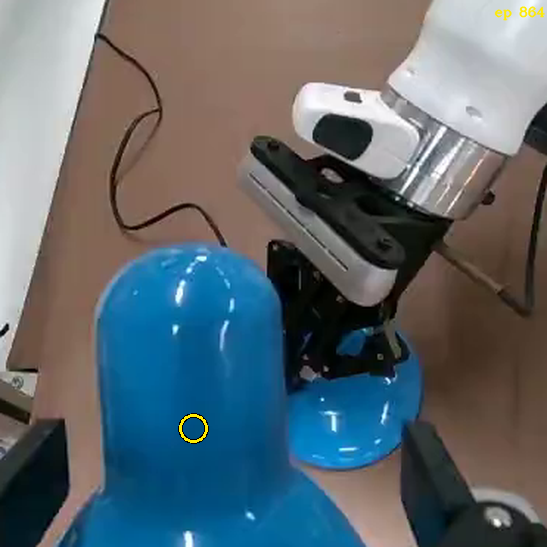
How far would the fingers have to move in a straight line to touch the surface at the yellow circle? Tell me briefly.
That's about 0.021 meters.
